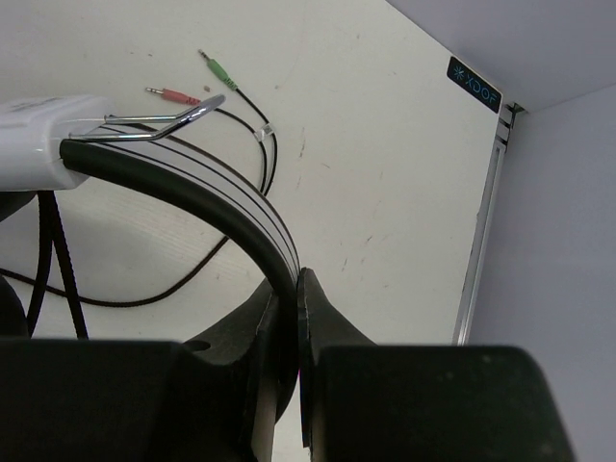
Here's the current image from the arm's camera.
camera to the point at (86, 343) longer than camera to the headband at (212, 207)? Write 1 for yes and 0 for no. 0
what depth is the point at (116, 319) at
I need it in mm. The camera is 318 millimetres from the point at (116, 319).
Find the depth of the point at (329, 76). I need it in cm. The point at (329, 76) sits about 42.3 centimetres away.
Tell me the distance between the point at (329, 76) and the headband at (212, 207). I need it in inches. Roughly 14.7 inches in a straight line.
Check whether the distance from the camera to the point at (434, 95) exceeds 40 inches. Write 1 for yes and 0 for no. 0
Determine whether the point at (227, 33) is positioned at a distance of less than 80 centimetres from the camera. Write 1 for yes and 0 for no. 1
